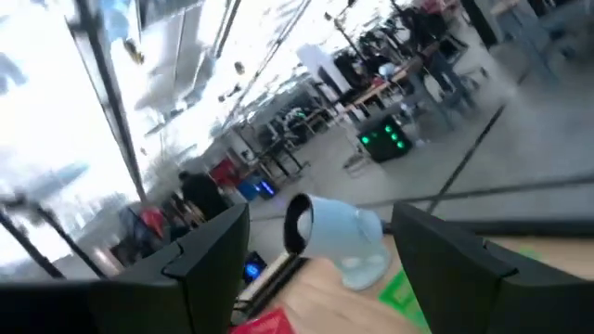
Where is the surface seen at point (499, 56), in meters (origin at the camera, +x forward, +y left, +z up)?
(4.158, -2.849, 1.520)

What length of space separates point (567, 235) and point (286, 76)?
15.897ft

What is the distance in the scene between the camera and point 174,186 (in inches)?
193.26

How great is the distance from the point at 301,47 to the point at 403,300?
14.272ft

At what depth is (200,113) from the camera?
4.780 meters

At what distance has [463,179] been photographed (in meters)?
2.295

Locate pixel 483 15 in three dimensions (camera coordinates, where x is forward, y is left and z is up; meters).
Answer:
(3.853, -2.425, 1.938)

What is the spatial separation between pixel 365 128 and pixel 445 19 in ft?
5.025

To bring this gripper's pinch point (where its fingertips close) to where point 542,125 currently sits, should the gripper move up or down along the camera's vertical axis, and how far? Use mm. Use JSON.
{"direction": "up", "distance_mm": 307}

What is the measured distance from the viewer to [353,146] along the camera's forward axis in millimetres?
5064

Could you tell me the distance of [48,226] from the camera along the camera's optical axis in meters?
3.390

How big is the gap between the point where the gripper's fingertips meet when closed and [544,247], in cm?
38.3

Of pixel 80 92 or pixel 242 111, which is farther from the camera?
pixel 242 111

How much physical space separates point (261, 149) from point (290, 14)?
218.7cm

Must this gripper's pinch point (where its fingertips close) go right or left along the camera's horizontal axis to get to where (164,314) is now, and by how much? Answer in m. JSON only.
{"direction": "left", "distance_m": 0.033}

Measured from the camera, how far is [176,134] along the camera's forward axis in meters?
4.781

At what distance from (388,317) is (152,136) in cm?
483.0

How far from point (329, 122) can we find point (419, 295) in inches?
205.47

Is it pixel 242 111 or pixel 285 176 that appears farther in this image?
pixel 285 176

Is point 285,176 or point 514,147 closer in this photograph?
point 514,147

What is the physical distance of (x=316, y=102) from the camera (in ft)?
16.770

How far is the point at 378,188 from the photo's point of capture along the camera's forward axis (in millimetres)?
3300

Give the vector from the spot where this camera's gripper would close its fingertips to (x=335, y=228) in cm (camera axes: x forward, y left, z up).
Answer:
(38.1, -5.4, -8.5)

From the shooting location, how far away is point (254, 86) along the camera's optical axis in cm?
485.0

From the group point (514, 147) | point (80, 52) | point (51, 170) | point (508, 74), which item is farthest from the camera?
point (51, 170)

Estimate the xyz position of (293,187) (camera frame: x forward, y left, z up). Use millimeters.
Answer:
(5437, 37, -411)

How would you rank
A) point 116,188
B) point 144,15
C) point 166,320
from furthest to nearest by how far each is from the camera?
1. point 116,188
2. point 144,15
3. point 166,320
